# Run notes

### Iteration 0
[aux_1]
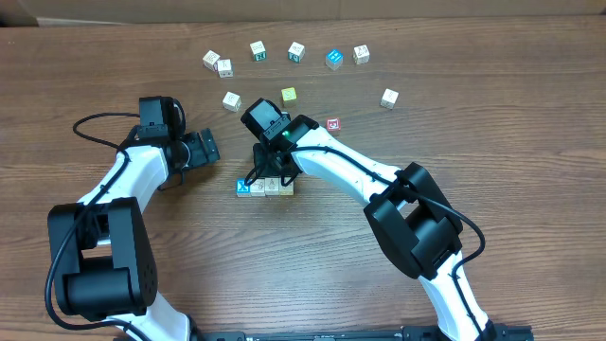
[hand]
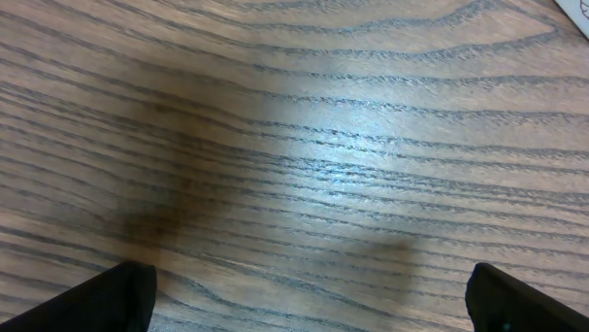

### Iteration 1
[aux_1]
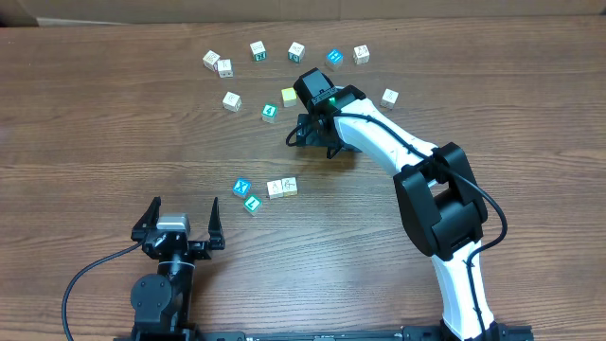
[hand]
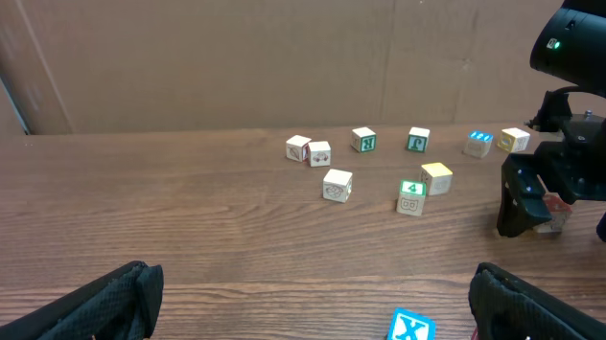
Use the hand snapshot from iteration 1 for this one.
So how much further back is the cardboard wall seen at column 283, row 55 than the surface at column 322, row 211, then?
around 7.0 inches


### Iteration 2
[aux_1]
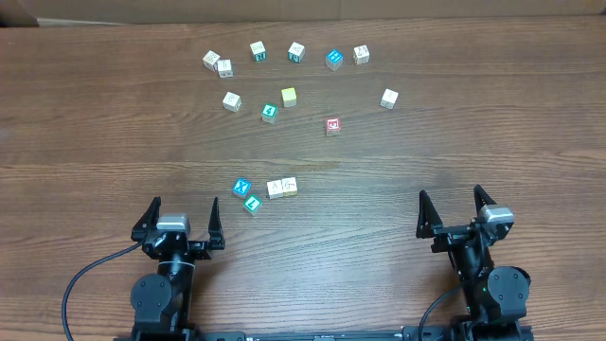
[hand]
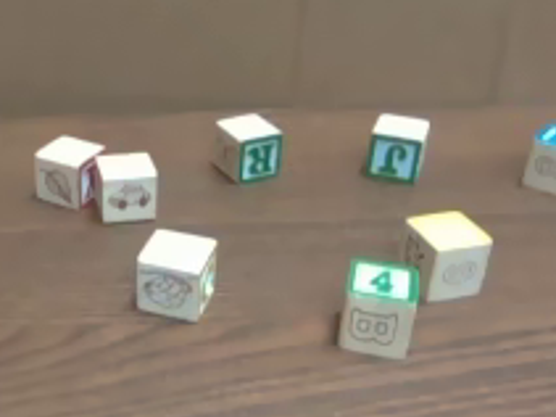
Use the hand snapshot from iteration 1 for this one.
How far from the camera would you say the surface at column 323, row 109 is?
around 24.2 inches

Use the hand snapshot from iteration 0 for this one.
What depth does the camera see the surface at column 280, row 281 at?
around 4.5 inches

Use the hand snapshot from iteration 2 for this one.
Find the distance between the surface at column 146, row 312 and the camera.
around 15.9 inches

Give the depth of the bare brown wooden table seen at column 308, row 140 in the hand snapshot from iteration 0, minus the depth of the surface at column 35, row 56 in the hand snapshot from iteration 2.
-18.9 inches

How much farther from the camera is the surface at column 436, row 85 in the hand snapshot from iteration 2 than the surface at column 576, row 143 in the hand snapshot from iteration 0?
21.2 inches

